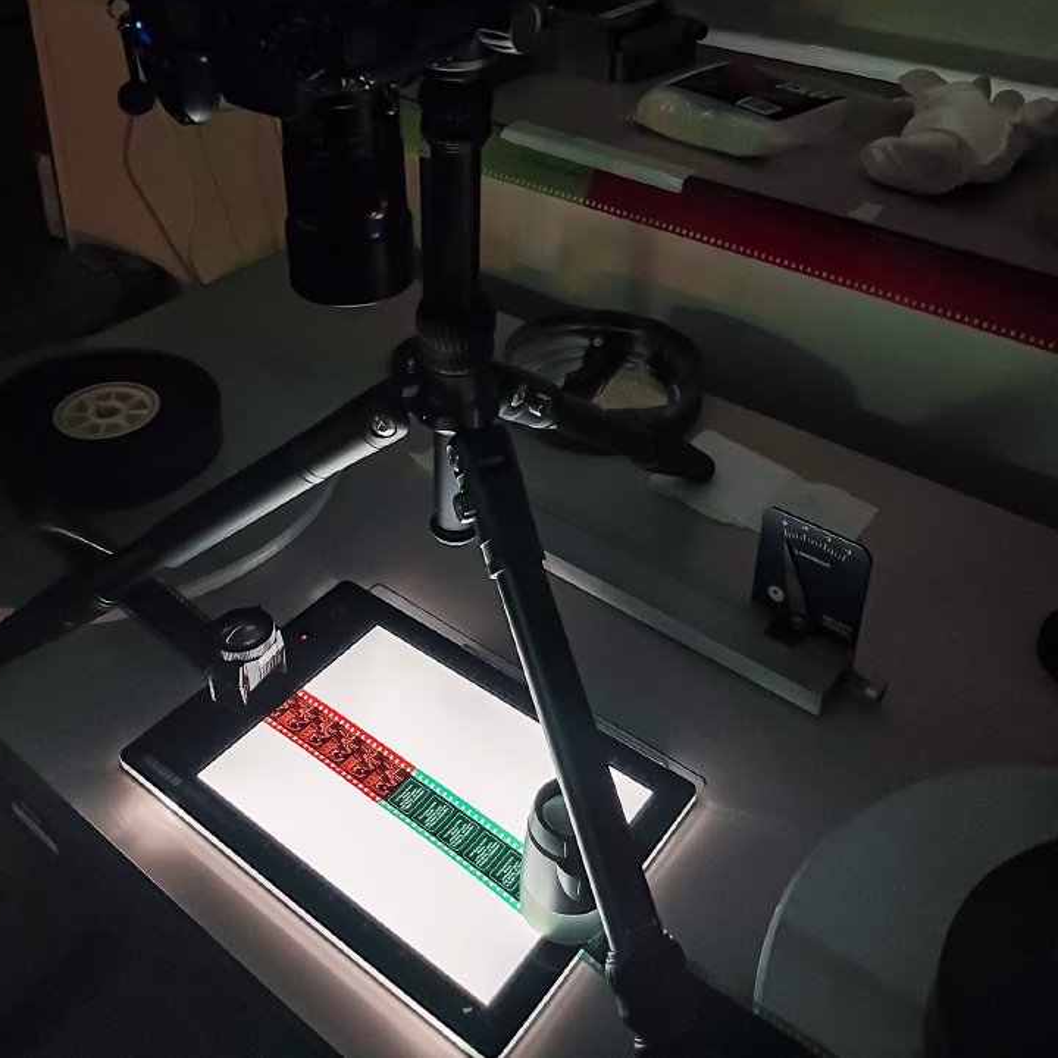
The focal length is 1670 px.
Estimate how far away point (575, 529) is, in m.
1.220
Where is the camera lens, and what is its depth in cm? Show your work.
Position in the image: (347, 197)
Edge pixels: (347, 80), (350, 303)
Span in pixels = sqrt((350 - 347)**2 + (303 - 80)**2) = 223 px
Actual span ~ 12.4 cm
Depth = focal length * actual span / span in pixels = 1670 * 12.4 / 223 = 92.9 cm
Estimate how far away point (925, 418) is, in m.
1.347
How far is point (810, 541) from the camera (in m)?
1.070
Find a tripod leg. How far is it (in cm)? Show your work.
Position in the image: (573, 750)
Edge pixels: (476, 428), (675, 1054)
Span in pixels = sqrt((675 - 476)**2 + (1054 - 428)**2) = 657 px
Actual span ~ 34.3 cm
Depth = focal length * actual span / span in pixels = 1670 * 34.3 / 657 = 87.2 cm
